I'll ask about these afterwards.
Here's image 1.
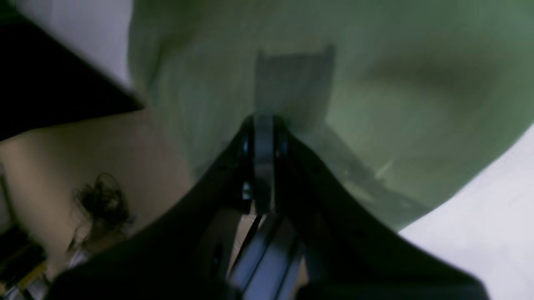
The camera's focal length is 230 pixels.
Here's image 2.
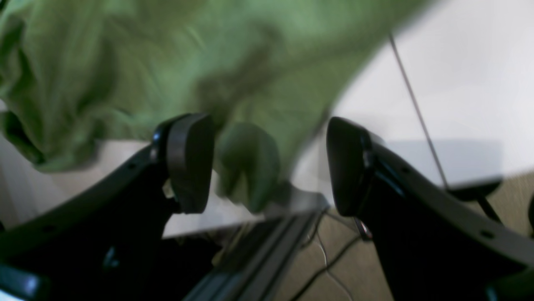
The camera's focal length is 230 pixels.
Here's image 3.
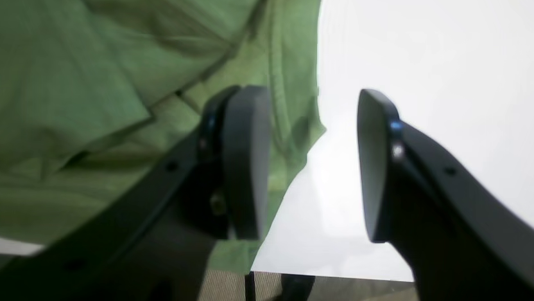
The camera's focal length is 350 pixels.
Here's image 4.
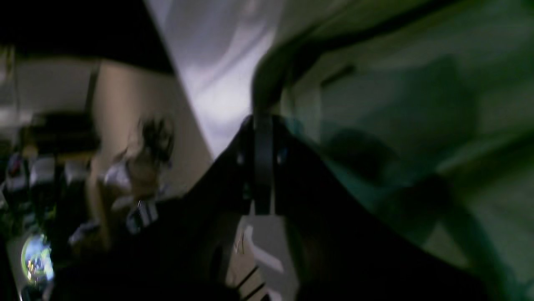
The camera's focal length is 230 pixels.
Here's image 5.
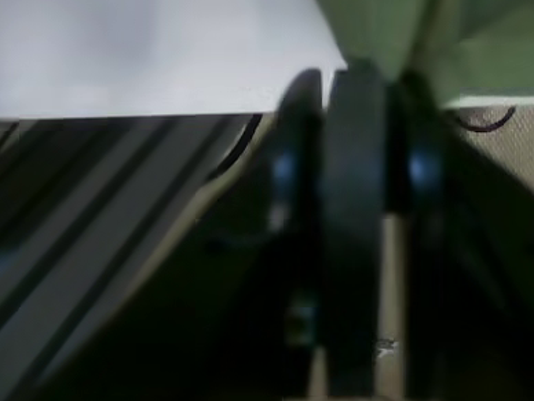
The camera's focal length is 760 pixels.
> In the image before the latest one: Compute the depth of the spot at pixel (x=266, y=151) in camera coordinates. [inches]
3.5
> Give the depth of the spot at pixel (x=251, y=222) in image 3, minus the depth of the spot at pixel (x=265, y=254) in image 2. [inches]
-7.6
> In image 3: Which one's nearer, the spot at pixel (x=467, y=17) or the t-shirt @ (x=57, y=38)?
t-shirt @ (x=57, y=38)
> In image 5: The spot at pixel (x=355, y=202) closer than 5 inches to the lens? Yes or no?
yes
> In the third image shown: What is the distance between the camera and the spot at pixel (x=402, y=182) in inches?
3.2
